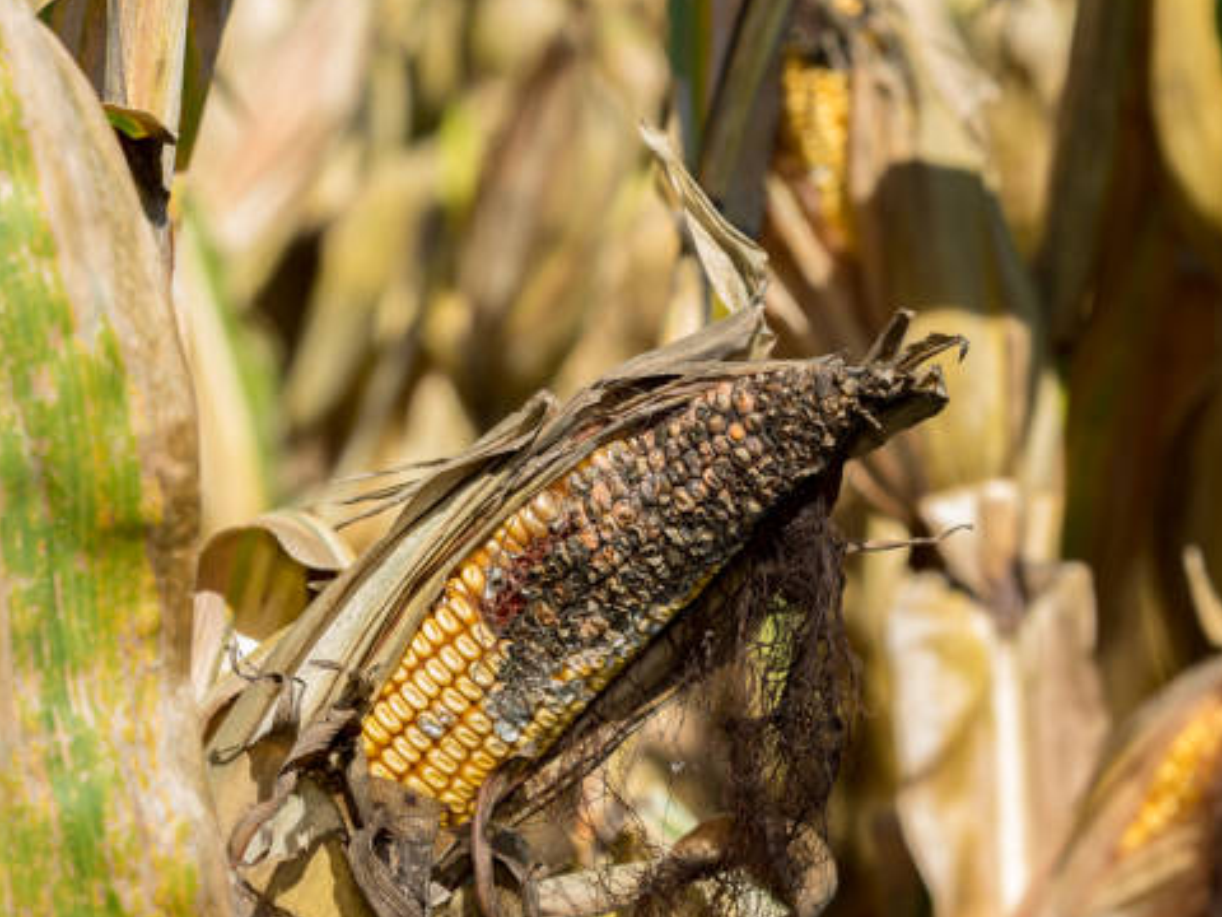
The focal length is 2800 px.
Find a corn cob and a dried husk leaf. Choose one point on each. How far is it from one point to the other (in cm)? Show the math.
Corn cob: at (612, 566), depth ≈ 61.1 cm
Dried husk leaf: at (1210, 836), depth ≈ 97.5 cm
Offset across the image ≈ 22.4 cm
Depth offset = 97.5 - 61.1 = 36.4 cm
Total distance = sqrt(offset across the image^2 + depth offset^2) = sqrt(22.4^2 + 36.4^2) = 42.7 cm
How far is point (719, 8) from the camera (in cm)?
87.6
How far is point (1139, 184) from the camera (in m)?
1.086
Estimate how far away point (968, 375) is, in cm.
99.7
